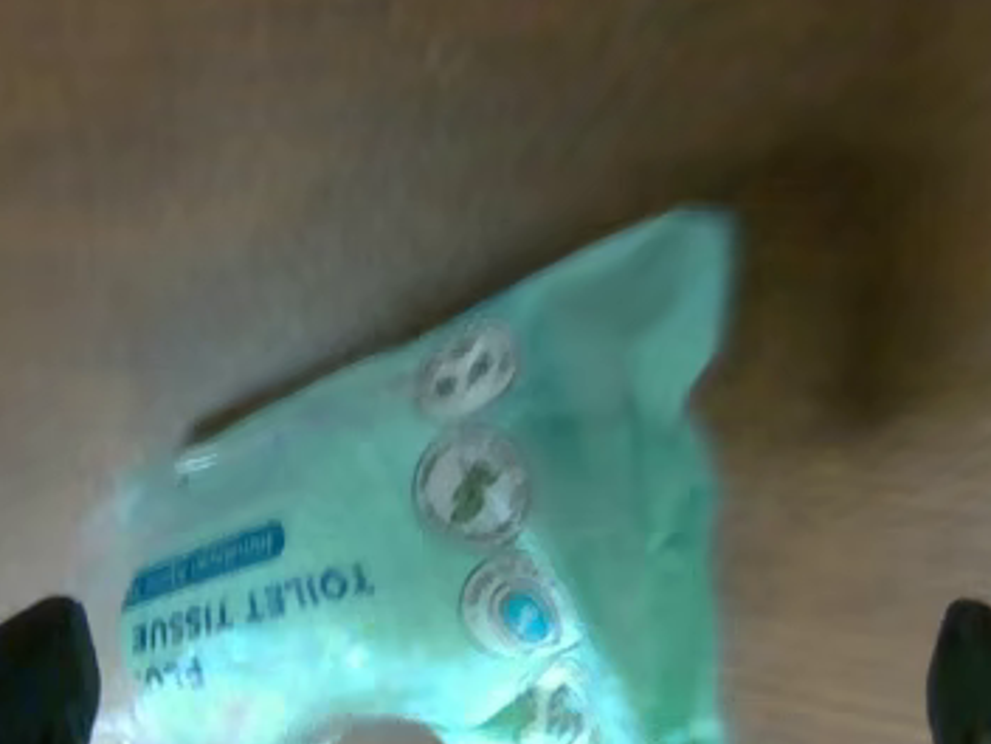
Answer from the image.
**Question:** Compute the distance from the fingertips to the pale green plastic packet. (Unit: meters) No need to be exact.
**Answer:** Around 0.02 m, I'd say.

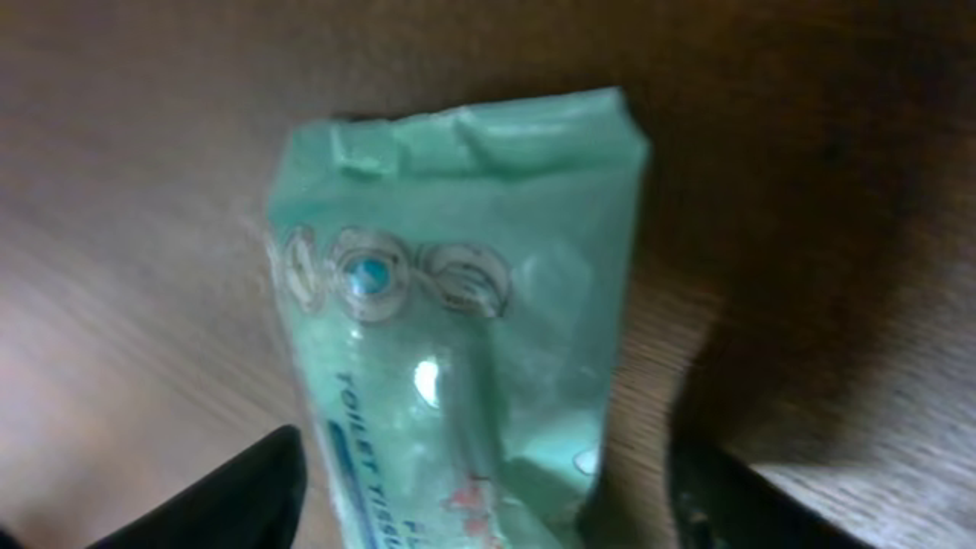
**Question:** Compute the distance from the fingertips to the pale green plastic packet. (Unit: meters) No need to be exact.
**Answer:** Around 0.05 m, I'd say.

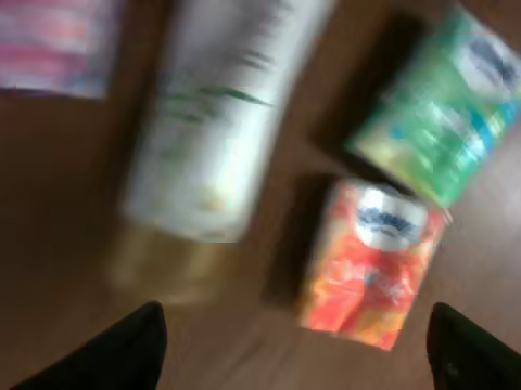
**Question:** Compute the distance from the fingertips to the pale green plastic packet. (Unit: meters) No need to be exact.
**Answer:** Around 0.11 m, I'd say.

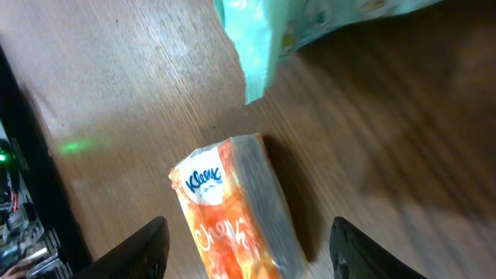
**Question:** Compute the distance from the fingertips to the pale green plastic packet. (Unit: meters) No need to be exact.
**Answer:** Around 0.07 m, I'd say.

